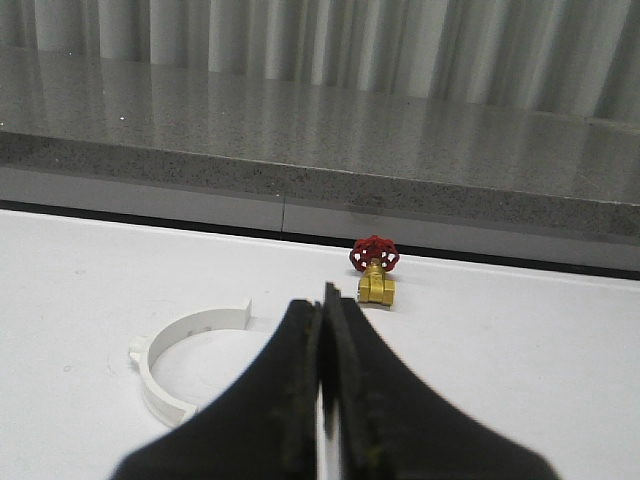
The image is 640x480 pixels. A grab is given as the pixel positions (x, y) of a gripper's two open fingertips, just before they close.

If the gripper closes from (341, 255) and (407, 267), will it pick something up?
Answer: Yes

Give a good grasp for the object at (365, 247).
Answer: [[337, 253], [409, 271]]

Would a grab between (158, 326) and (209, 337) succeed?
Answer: Yes

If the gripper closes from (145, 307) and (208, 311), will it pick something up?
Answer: No

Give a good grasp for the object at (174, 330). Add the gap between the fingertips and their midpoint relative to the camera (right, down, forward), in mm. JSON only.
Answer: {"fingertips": [[141, 329], [208, 343]], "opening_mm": 59, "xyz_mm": [-120, 98, 405]}

